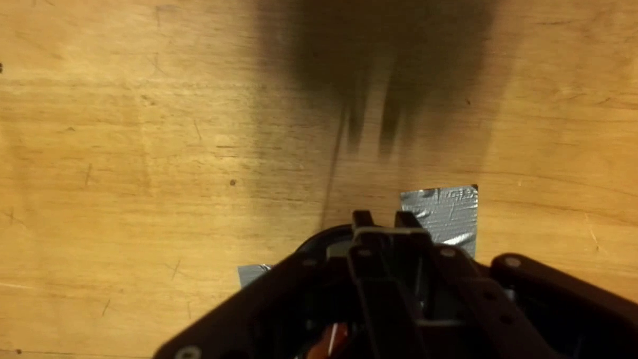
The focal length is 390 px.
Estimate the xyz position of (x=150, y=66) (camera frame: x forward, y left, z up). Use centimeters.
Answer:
(21.3, 9.3, 6.2)

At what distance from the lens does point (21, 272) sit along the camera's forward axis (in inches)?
10.89

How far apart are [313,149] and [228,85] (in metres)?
0.06

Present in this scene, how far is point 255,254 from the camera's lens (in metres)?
0.27

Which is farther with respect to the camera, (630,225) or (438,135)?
(630,225)

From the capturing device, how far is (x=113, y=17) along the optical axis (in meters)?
0.20

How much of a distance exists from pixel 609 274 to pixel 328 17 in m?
0.26

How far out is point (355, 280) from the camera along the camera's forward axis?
10.7 centimetres

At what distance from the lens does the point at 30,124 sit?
22.8 centimetres

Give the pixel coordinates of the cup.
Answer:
(326,346)

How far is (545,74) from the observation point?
215mm

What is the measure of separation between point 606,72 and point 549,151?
51 mm

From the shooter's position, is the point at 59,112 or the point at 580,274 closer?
the point at 59,112

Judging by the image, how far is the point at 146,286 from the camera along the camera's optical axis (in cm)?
28.1

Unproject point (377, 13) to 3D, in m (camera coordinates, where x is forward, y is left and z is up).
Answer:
(0.201, -0.030, 0.086)

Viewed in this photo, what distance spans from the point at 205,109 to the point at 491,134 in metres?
0.17

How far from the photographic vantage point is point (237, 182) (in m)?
0.24

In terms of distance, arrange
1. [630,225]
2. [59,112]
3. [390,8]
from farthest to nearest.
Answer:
[630,225] > [59,112] > [390,8]
